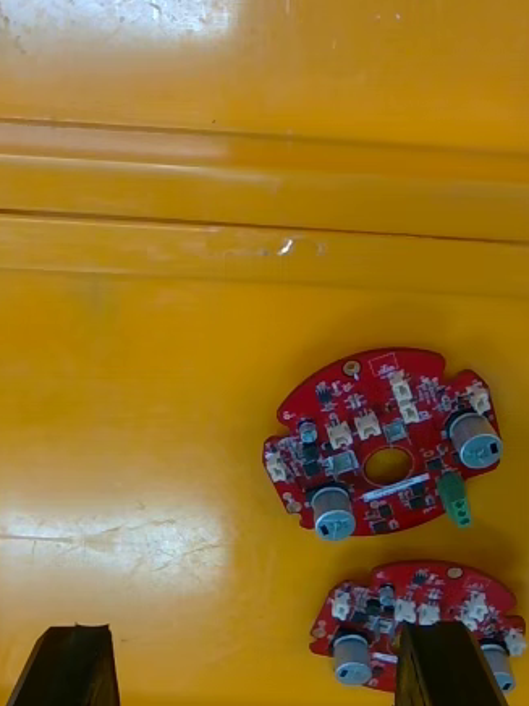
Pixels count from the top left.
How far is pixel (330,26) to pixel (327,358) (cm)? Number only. 11.7
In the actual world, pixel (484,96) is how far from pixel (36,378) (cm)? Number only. 19.5
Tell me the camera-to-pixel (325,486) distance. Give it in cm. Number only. 25.7
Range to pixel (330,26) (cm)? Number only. 20.6
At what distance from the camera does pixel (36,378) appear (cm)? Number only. 25.1
